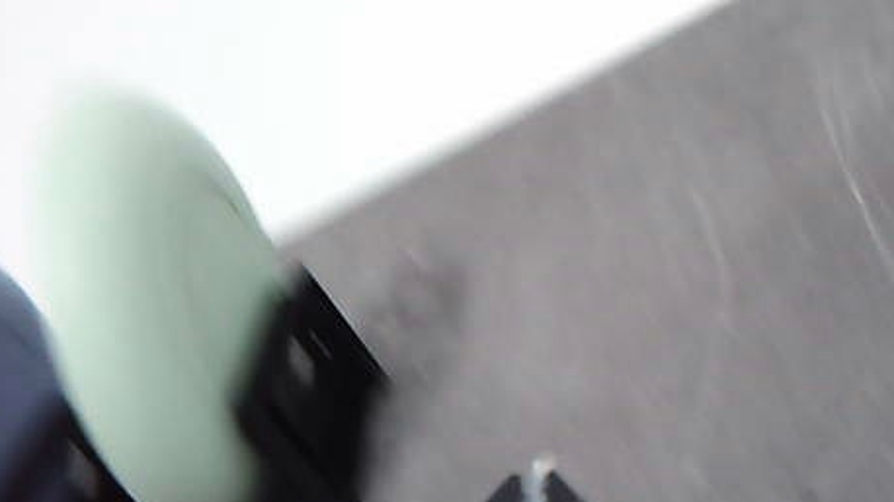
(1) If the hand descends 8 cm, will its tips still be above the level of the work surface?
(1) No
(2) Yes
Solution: 2
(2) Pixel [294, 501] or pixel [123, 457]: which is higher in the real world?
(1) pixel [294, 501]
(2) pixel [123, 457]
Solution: 2
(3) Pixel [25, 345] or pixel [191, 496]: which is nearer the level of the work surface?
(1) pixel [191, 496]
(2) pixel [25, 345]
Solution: 1
